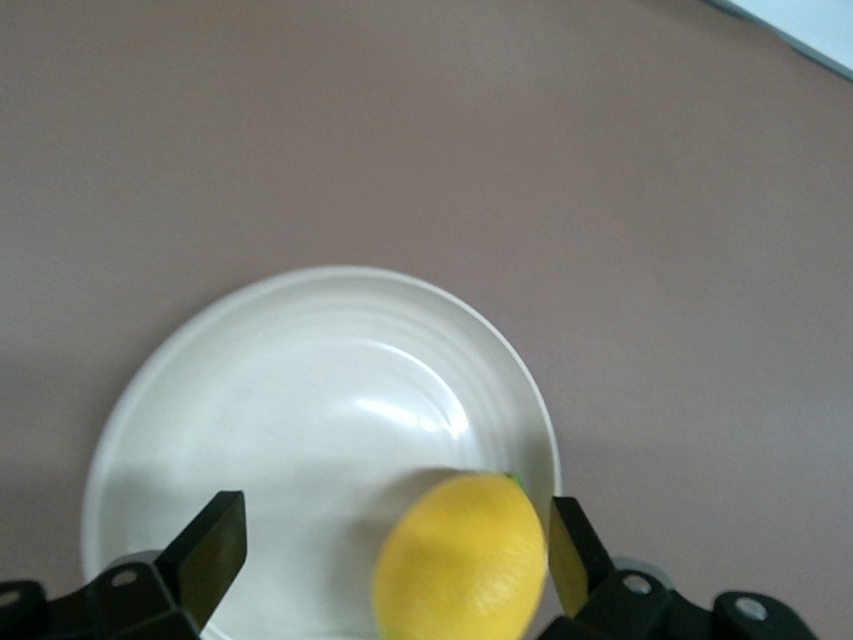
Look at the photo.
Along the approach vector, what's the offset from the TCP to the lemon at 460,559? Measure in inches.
0.8 inches
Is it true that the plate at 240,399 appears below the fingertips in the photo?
no
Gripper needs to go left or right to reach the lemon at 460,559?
right
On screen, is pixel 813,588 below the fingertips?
yes
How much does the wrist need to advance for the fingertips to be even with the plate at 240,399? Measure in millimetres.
51 millimetres
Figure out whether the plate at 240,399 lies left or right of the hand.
left
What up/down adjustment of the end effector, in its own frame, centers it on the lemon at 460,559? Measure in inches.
down by 1.0 inches
